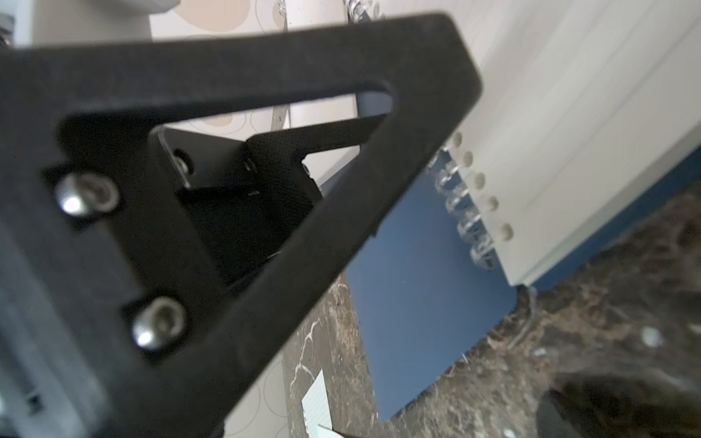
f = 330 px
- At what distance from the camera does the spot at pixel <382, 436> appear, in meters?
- The depth is 0.212 m.
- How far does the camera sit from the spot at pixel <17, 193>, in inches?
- I'd estimate 2.0 in.
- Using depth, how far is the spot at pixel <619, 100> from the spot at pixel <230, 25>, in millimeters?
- About 539 mm.
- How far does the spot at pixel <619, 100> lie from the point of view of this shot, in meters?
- Somewhere near 0.066 m.
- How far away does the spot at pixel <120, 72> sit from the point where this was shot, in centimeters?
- It's roughly 5.3 cm from the lens.
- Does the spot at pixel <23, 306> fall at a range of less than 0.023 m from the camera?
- no
